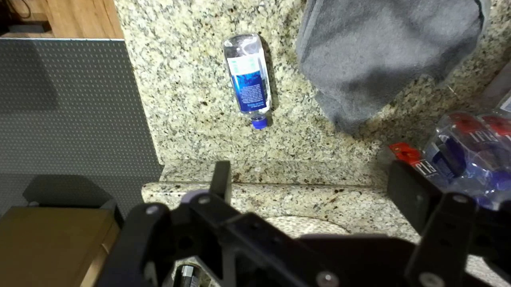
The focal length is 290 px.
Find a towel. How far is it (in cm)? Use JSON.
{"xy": [381, 56], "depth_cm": 47.9}
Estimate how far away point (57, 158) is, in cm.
188.1
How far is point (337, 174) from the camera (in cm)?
66.2
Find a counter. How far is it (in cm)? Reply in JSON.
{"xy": [183, 80], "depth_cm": 56.8}
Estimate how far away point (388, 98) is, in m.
0.485
